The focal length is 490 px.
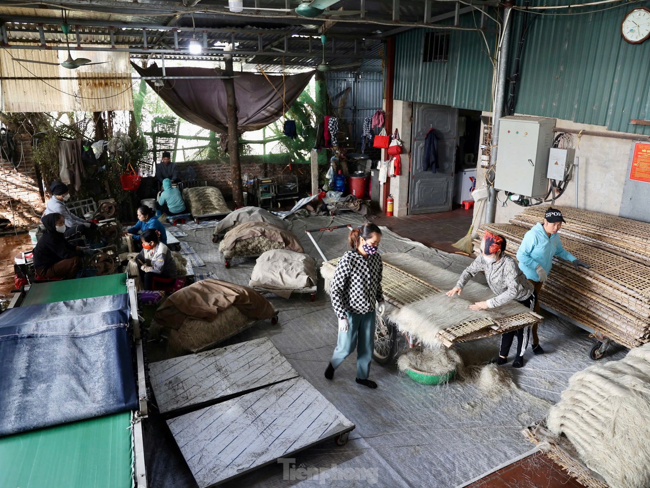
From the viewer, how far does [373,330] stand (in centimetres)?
504

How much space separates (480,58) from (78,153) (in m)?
8.41

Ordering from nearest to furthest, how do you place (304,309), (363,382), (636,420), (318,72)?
(636,420)
(363,382)
(304,309)
(318,72)

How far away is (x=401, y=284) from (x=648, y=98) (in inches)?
153

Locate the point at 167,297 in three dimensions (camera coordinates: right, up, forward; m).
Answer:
(-1.97, -0.67, 6.16)

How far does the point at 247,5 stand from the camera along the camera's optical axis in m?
8.10

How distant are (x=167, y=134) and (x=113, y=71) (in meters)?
3.24

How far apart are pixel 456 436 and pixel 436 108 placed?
29.3ft

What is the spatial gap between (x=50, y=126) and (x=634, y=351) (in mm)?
11927

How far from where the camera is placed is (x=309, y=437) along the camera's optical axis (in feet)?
13.6

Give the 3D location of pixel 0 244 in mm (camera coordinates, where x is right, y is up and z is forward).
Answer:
(-6907, 0, 10473)

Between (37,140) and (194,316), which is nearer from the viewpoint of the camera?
(194,316)

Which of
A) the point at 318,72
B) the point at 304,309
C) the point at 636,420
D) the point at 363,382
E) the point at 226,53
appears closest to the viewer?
the point at 636,420

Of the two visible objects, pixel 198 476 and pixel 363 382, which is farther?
pixel 363 382

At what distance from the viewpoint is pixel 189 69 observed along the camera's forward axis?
11614 millimetres

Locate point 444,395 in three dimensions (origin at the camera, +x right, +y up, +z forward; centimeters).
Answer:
(123, -156, 504)

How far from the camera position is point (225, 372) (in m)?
5.08

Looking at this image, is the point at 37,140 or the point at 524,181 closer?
the point at 524,181

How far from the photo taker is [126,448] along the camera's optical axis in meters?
3.37

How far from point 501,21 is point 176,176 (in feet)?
26.9

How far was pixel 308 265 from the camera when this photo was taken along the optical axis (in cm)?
761

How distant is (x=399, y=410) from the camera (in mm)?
4855

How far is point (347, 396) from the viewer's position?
507cm
